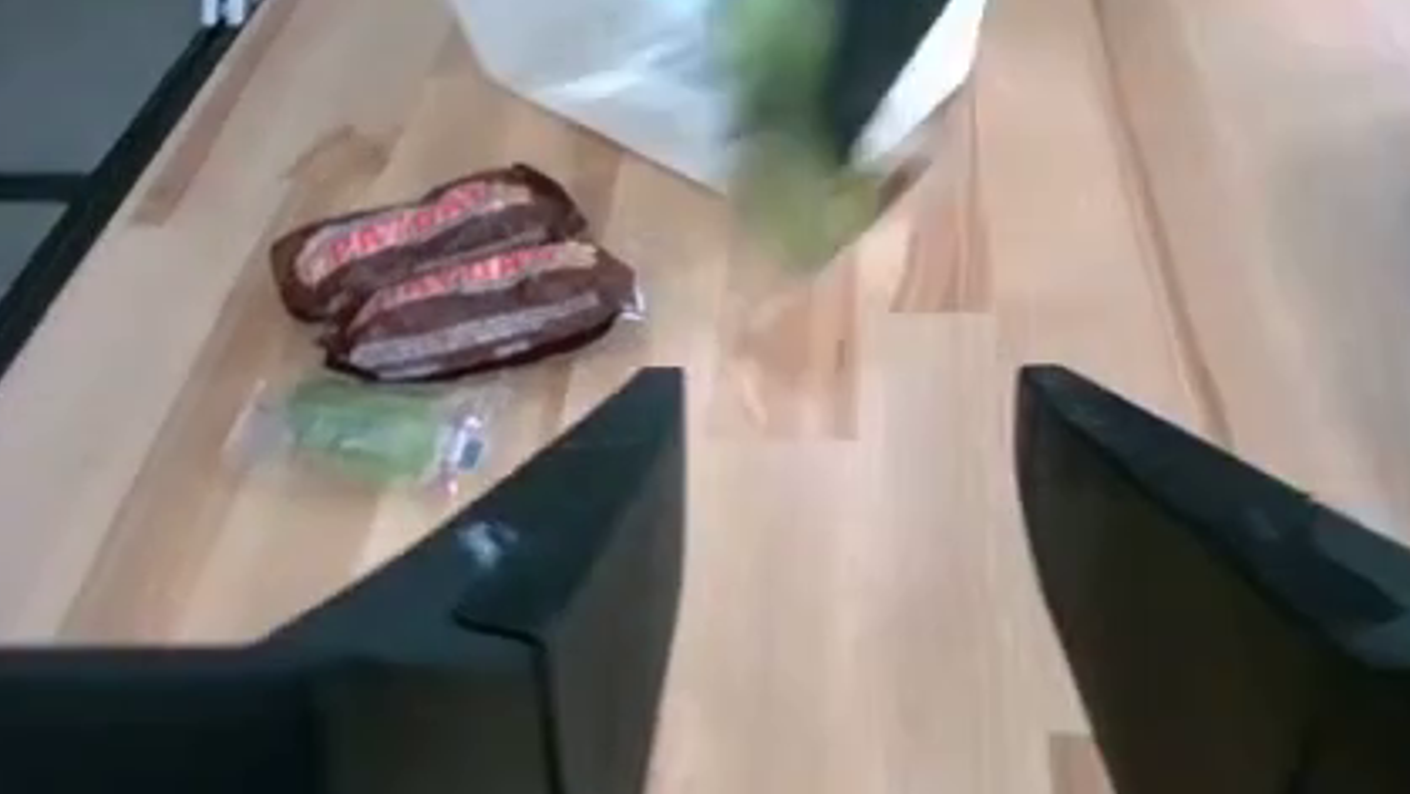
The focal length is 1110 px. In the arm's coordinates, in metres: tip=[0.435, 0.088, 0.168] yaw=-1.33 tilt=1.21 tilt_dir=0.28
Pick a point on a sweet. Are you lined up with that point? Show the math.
Sweet: pixel (782, 65)
Where the gripper would land if it went straight down: below the image
Gap right in the image ~ -0.008 m
Gap up in the image ~ 0.030 m
Image right, in the arm's axes = (cos(yaw), sin(yaw)) = (cos(-1.33), sin(-1.33)) = (0.238, -0.971)
Image up, in the arm's axes = (-sin(yaw), cos(yaw)) = (0.971, 0.238)
Move = gap right * image right + gap up * image up = -0.008 * (0.238, -0.971) + 0.030 * (0.971, 0.238) = (0.027, 0.015) m
New position = tip + move = (0.435, 0.088) + (0.027, 0.015) = (0.462, 0.103) m
Distance to move = sqrt(0.027**2 + 0.015**2) = 0.031 m
Lined up (within 0.02 m)? 0.031 >= 0.02, so no
